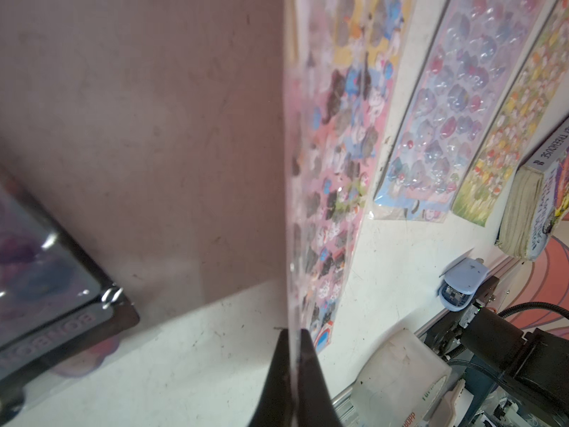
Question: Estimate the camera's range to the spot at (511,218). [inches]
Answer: Approx. 11.1 in.

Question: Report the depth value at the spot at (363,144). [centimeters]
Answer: Approx. 11.0 cm.

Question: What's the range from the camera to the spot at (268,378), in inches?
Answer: Approx. 2.8 in.

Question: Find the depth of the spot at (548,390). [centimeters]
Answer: Approx. 25.1 cm.

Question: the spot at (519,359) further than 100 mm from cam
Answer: Yes.

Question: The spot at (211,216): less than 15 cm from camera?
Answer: Yes.

